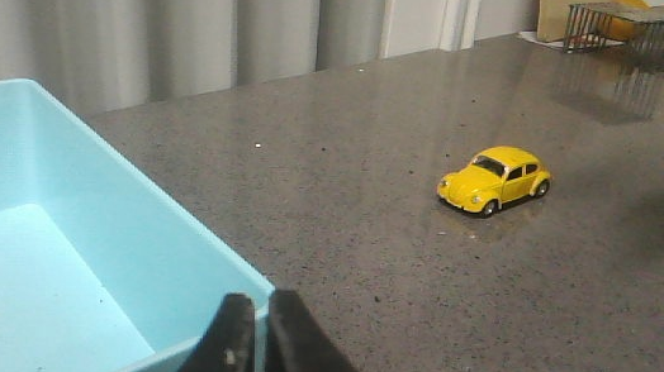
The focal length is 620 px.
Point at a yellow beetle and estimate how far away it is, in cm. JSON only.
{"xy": [504, 173], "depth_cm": 51.5}
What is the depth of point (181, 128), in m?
0.648
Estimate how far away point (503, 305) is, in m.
0.411
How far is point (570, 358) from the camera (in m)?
0.370
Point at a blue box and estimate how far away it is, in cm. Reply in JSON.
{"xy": [37, 287], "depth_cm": 39.2}
